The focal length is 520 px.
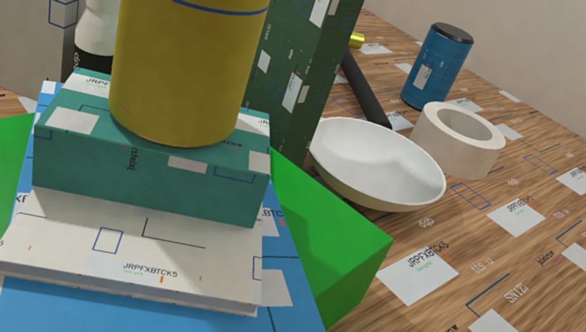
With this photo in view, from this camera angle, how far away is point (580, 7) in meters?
0.887

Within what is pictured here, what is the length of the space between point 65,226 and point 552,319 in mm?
425

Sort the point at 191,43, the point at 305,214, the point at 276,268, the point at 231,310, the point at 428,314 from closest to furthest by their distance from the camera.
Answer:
the point at 191,43, the point at 231,310, the point at 276,268, the point at 305,214, the point at 428,314

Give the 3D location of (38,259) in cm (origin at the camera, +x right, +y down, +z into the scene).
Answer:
(-12.2, 4.4, 25.0)

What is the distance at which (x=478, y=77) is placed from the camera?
1.029 meters

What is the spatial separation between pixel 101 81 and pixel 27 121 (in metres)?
0.088

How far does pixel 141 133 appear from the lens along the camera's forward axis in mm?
277

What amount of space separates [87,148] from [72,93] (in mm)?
44

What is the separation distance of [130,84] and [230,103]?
5.2 centimetres

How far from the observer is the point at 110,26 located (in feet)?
1.534

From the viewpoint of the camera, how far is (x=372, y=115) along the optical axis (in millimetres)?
683

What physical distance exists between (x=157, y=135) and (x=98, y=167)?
38 millimetres

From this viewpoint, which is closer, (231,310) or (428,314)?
(231,310)

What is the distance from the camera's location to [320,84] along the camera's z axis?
45.0 cm

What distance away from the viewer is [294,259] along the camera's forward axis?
318 mm

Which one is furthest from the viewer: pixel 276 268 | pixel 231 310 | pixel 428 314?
pixel 428 314

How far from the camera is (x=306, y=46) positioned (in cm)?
42.9

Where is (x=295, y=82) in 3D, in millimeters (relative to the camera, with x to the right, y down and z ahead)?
(2, -71, 446)

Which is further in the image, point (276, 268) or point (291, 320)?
point (276, 268)

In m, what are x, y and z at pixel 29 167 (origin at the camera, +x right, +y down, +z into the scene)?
(-0.159, 0.001, 0.315)

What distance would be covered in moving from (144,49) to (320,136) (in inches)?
13.58

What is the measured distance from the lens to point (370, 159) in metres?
0.609
